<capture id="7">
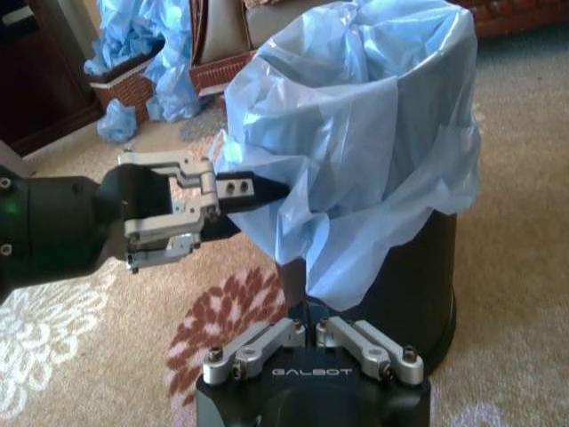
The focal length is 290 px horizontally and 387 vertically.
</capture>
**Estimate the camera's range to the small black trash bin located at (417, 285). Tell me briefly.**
0.277 m.

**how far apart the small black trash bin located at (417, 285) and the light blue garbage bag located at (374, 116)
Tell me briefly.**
My estimate is 0.149 m.

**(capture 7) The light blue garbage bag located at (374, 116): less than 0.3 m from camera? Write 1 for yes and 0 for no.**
1

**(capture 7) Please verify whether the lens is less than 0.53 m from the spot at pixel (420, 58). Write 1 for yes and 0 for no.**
1

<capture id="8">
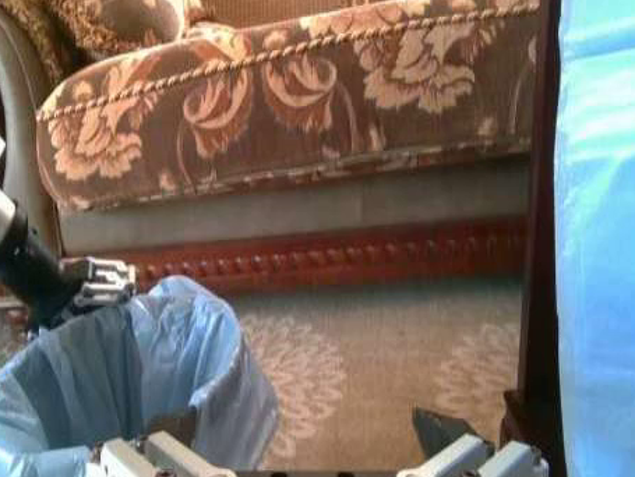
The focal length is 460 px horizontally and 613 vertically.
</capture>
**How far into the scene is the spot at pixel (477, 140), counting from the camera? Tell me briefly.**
The camera is 0.810 m from the spot at pixel (477, 140).

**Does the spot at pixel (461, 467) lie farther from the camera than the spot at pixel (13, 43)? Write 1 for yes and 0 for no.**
0

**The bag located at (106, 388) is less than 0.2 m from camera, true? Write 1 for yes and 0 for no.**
0

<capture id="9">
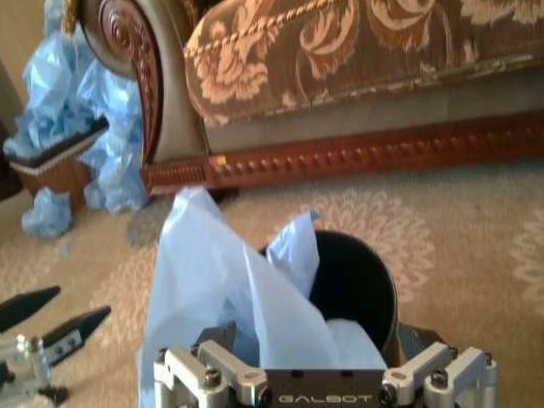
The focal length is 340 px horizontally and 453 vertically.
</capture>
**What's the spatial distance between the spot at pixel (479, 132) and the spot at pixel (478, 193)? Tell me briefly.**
~0.135 m

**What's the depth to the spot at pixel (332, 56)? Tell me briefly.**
Its depth is about 0.748 m.

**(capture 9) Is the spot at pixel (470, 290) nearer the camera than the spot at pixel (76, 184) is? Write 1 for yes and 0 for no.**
1

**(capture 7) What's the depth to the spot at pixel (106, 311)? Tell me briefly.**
The depth is 0.555 m.

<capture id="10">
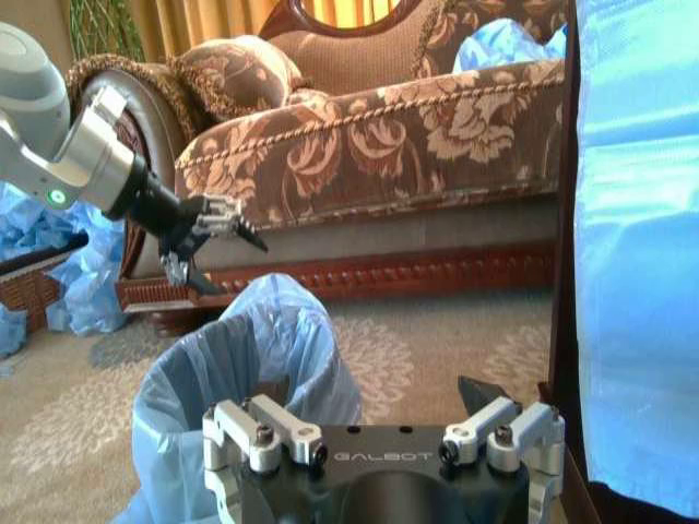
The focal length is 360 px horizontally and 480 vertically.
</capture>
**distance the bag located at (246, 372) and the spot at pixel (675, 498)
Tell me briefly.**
Somewhere around 0.448 m.

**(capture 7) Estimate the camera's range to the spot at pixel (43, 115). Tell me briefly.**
I'd say 1.755 m.

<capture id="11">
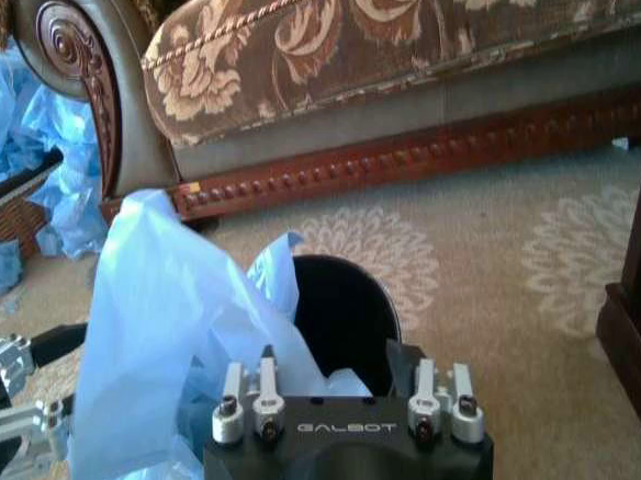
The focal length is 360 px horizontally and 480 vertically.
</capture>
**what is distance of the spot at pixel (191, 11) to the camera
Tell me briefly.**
Maybe 0.738 m.

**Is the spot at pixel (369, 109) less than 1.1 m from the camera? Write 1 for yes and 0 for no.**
1

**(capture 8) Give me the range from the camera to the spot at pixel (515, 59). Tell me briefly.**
Depth: 0.796 m.

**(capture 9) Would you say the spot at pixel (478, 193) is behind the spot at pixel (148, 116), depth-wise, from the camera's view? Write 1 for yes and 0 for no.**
0

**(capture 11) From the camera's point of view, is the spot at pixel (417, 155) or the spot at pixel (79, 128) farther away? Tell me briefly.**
The spot at pixel (79, 128) sits farther back.

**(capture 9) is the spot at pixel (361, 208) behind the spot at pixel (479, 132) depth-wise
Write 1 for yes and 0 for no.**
1

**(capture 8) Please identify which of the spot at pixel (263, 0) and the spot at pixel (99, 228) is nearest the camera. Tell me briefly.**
Should be the spot at pixel (99, 228).

